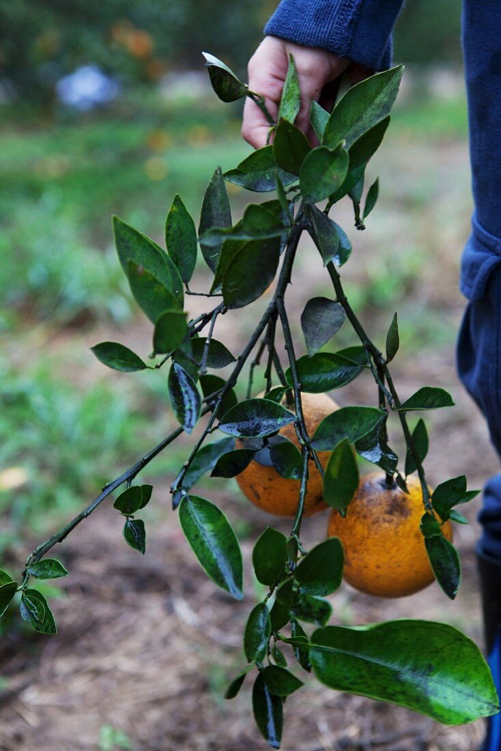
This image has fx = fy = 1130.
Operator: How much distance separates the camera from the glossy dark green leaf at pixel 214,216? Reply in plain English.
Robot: The depth is 24.9 in.
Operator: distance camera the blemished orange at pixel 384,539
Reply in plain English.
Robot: Looks like 26.5 in.
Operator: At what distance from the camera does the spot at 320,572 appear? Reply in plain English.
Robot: The depth is 21.4 in.
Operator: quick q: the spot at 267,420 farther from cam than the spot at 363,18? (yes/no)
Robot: No
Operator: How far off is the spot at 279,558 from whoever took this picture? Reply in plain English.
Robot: Roughly 22.4 in from the viewpoint.
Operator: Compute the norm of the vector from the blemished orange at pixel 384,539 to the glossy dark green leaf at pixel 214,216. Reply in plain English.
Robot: I get 8.5 in.
